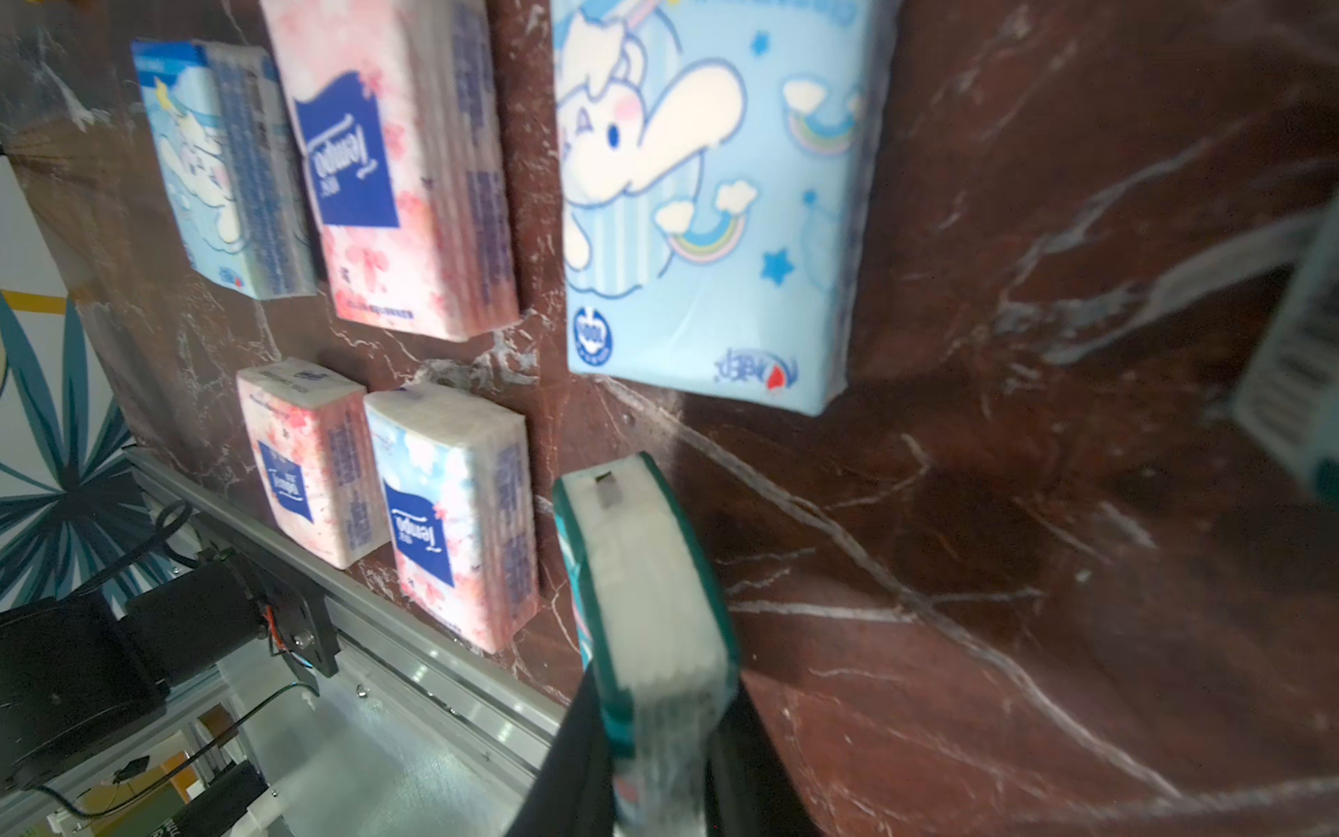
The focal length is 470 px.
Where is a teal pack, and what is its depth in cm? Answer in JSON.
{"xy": [722, 100], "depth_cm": 6.6}
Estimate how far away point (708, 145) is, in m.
0.069
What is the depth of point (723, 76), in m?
0.066
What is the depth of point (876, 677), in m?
0.116
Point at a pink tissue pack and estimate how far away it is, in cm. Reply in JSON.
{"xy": [383, 65], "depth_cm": 9.8}
